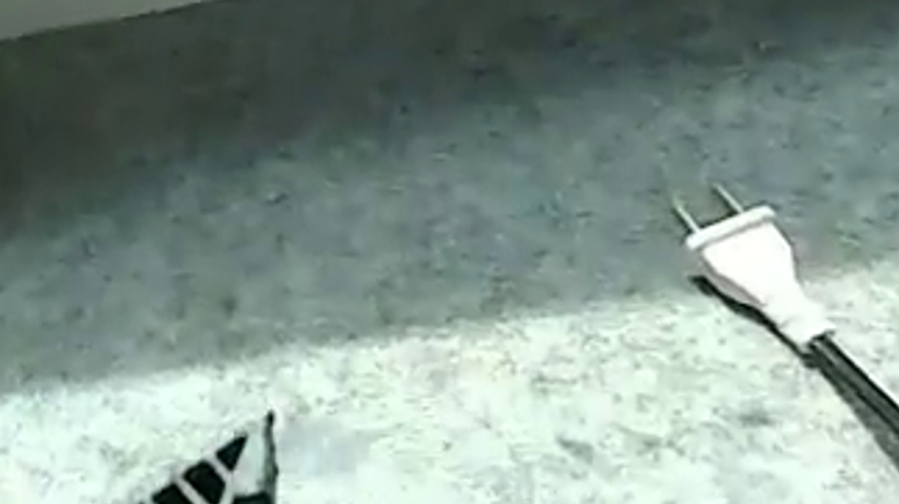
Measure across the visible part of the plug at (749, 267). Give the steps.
Real size ~ 2.1 cm
Edges: (714, 287), (792, 245)
Size in pixels = sqrt((792 - 714)**2 + (287 - 245)**2) = 89 px
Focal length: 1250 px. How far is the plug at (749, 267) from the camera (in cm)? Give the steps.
Depth = focal length * real size / size in pixels = 1250 * 2.1 / 89 = 29.5 cm
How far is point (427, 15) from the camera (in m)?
0.42
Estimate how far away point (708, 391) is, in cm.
29.0
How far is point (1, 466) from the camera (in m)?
0.32
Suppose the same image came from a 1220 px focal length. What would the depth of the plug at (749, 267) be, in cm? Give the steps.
Depth = focal length * real size / size in pixels = 1220 * 2.1 / 89 = 28.8 cm
